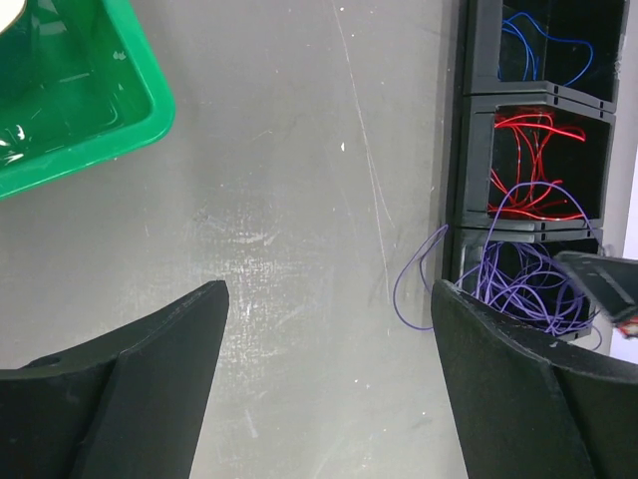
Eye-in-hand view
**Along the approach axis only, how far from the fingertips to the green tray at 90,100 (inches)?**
4.8 in.

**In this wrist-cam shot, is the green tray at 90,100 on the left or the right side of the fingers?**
Left.

